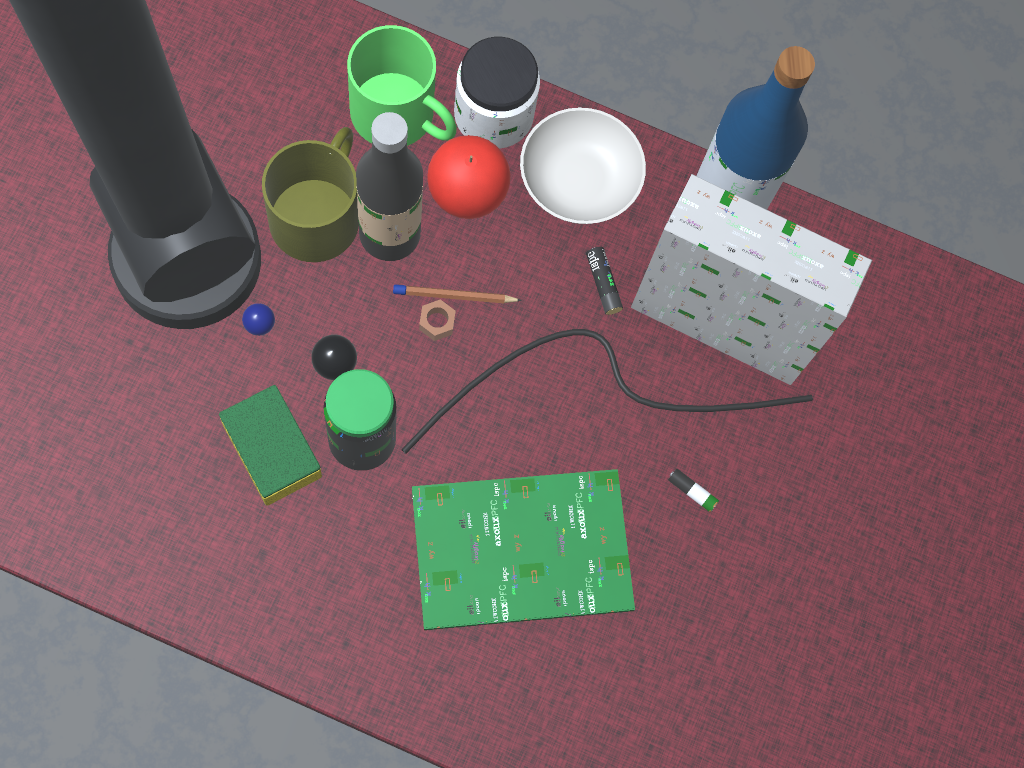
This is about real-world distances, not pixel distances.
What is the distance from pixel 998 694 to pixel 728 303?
0.440 m

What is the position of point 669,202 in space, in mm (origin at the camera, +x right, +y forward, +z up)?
(157, 1603, 181)

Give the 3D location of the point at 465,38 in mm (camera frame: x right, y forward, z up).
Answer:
(-75, 2589, 556)

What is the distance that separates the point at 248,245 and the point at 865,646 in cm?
67.2

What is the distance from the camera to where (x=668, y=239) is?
138.9 centimetres

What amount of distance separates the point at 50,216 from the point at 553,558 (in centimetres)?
58.5

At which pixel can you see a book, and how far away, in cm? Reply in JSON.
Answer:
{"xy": [521, 549], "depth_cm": 148.1}

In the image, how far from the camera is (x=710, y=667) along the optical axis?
1.472 metres

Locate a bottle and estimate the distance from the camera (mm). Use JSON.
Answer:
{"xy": [761, 132], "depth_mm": 1392}

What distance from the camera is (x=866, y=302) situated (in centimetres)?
158.7

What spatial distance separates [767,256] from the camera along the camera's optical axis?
137.4 centimetres

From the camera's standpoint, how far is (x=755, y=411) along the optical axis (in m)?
1.546

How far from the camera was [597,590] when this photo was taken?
1475 millimetres

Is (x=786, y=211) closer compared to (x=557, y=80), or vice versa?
(x=786, y=211)

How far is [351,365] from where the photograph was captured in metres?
1.499

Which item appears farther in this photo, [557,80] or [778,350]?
[557,80]

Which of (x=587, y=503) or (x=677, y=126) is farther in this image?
(x=677, y=126)

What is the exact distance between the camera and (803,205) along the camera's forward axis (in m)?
1.612

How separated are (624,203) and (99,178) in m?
0.499
